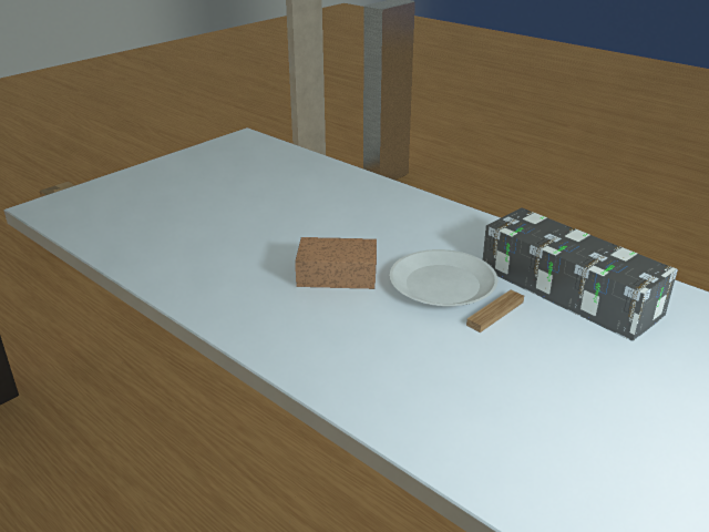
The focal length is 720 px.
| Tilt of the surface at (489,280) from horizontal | 32° |
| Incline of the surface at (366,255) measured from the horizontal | 0° |
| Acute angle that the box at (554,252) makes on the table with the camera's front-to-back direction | 42° |
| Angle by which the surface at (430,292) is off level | 0° |
